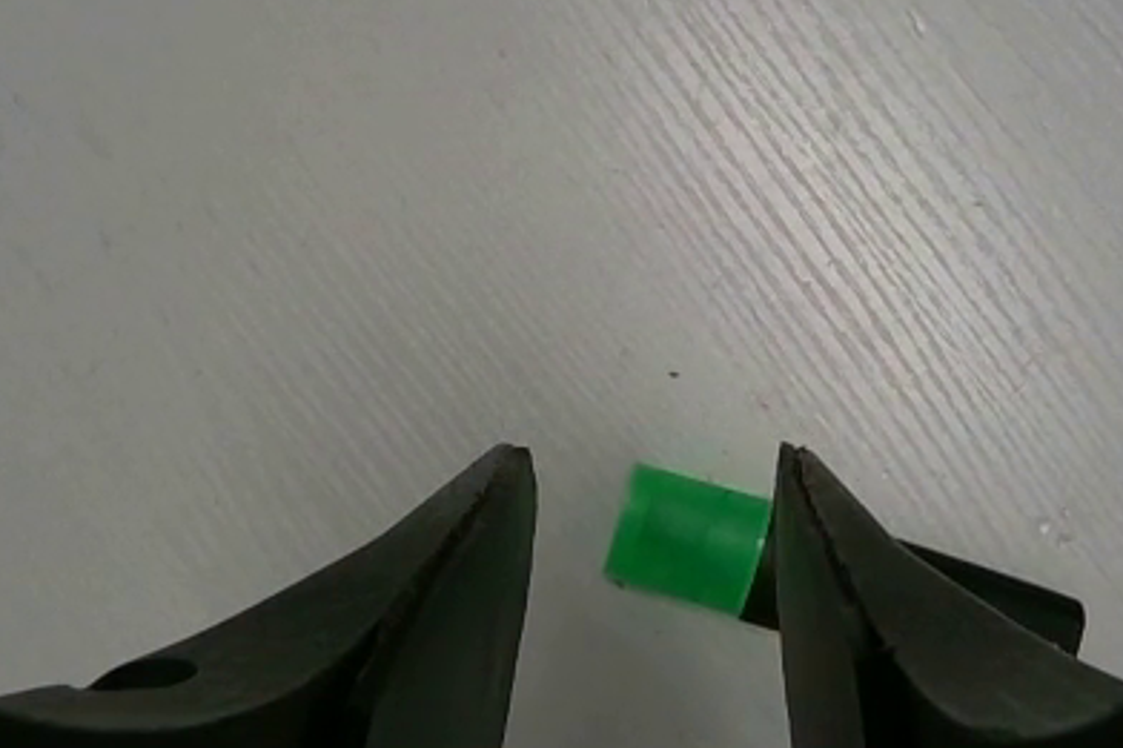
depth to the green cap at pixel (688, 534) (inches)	10
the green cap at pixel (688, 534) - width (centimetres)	3
